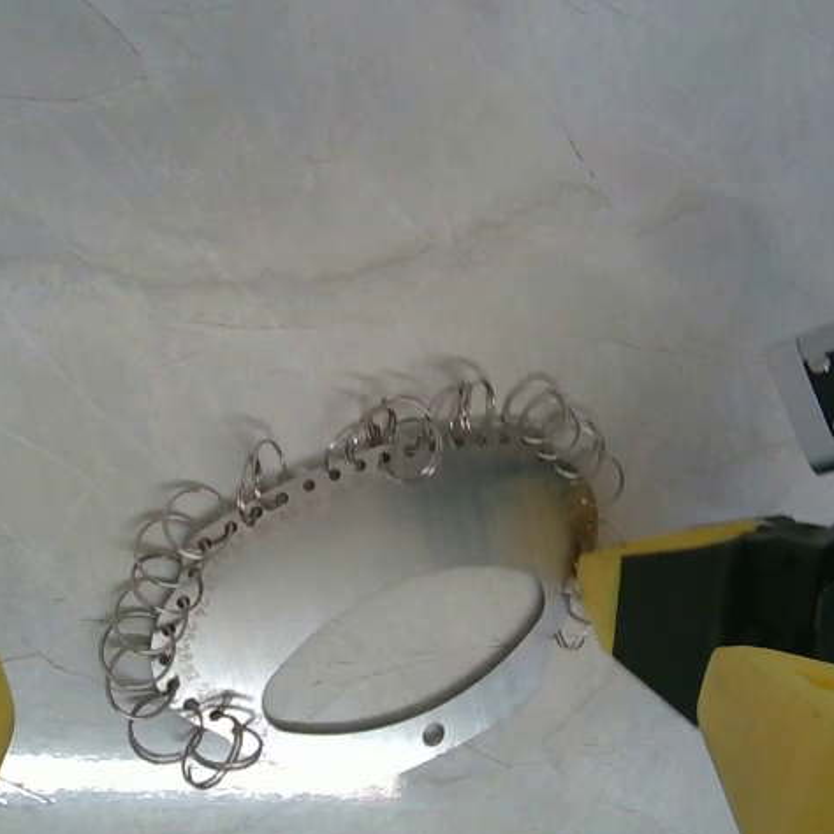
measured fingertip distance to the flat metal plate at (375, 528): 6.0 inches
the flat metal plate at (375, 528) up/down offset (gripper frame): down: 2.7 inches
